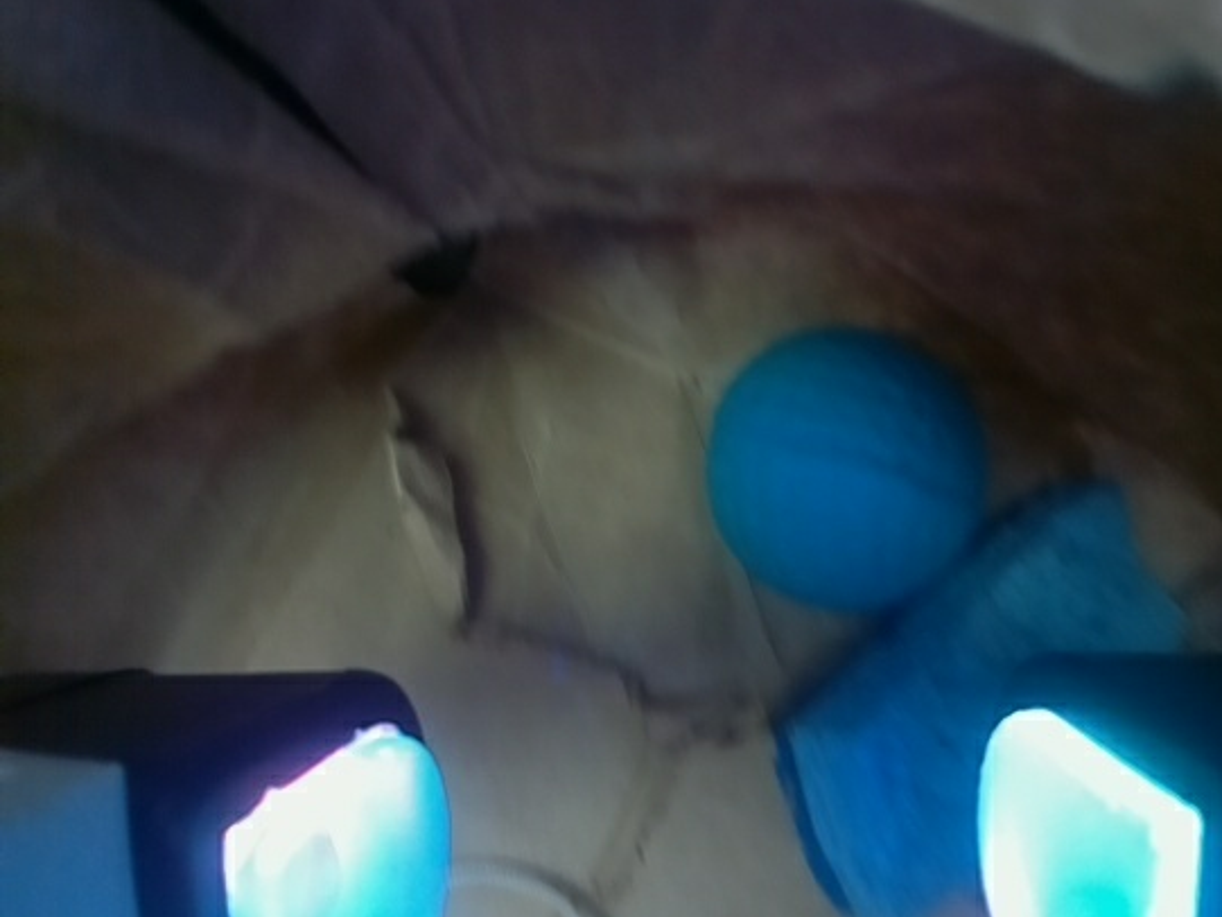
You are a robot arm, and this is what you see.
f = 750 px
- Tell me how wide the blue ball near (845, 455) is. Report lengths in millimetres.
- Close to 39 millimetres.
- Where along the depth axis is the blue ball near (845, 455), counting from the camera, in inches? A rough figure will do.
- Somewhere near 4 inches.
